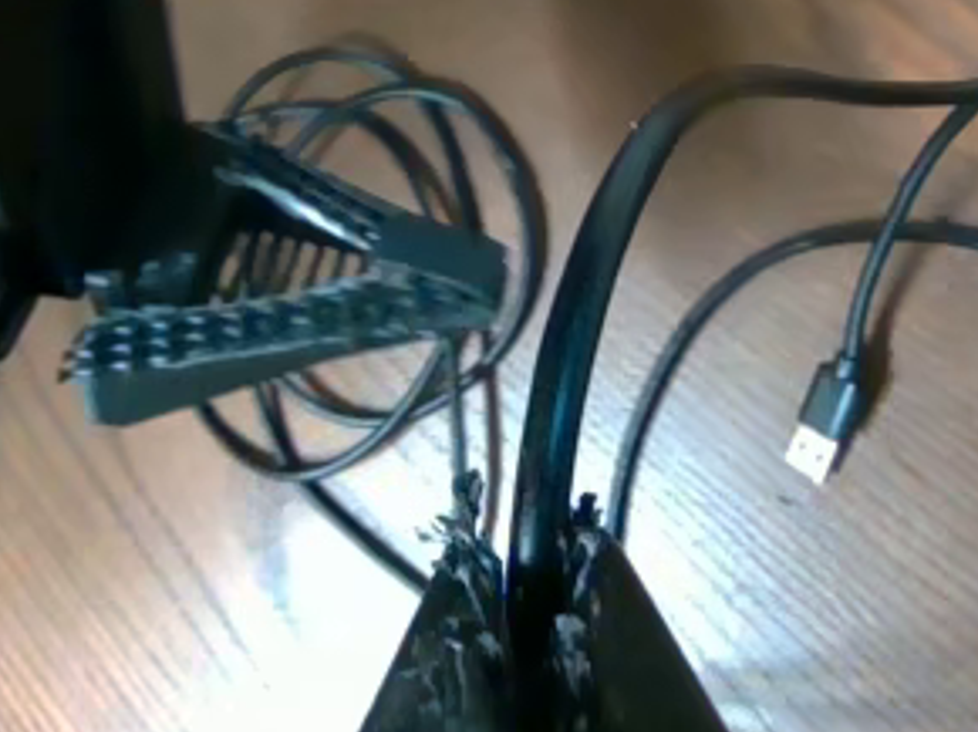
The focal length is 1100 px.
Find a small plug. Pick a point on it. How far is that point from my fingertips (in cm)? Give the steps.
Where the fingertips would meet: at (503, 633), depth: about 9.5 cm
Small plug: at (841, 399), depth: about 29.4 cm
Ahead = object depth - fingertip depth = 29.4 - 9.5 = 19.9 cm
Right of the fingertips: about 9.0 cm
Down from the fingertips: about 1.1 cm
Total distance = sqrt(ahead^2 + right^2 + down^2) = sqrt(19.9^2 + 9.0^2 + 1.1^2) = 21.9 cm
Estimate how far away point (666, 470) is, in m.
0.315
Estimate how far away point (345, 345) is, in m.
0.199
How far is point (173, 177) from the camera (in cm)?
21.6
